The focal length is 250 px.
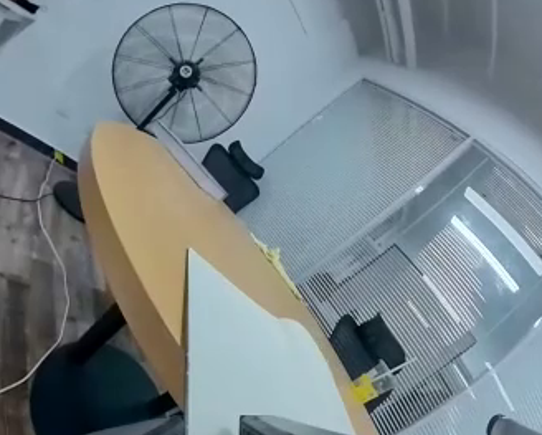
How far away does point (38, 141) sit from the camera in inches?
52.18

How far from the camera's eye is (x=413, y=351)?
4.007 ft

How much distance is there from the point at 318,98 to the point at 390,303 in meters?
1.831

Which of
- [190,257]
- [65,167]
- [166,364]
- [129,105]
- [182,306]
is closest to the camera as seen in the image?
[166,364]

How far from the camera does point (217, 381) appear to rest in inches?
4.19

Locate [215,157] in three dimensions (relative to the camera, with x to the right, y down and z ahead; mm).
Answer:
(-389, -446, 1850)

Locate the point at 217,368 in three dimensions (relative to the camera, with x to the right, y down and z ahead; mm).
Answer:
(-26, 79, 114)

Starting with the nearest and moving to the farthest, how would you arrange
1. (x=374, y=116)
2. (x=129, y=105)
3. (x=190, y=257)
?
(x=190, y=257)
(x=129, y=105)
(x=374, y=116)

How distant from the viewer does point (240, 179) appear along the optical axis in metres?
1.952

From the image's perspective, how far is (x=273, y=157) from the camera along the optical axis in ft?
7.384

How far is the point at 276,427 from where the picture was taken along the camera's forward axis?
0.074m

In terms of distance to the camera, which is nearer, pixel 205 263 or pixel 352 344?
pixel 205 263

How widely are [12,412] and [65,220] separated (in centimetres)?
108.5

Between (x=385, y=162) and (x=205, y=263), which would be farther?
(x=385, y=162)

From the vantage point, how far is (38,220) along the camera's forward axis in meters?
0.943

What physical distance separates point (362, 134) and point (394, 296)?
4.110 feet

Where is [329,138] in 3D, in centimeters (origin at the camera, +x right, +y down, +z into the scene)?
(48.2, -65.2, 214.4)

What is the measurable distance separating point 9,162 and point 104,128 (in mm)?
1486

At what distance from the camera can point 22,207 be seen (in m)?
0.897

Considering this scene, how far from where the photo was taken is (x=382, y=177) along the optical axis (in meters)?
1.793

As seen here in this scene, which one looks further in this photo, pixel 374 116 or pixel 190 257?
pixel 374 116

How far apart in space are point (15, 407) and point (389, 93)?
2.963 metres

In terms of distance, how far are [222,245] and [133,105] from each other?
1.331m
